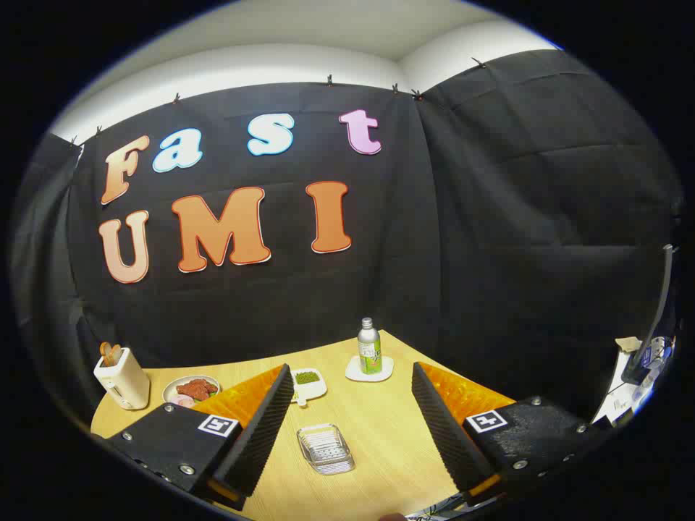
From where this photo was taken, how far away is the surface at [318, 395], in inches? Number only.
19.9
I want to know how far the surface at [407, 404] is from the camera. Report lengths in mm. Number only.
438
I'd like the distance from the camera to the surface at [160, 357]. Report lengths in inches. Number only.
27.9
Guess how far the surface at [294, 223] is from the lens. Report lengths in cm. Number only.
86.6
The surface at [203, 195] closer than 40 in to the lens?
yes
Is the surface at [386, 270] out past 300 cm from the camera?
no
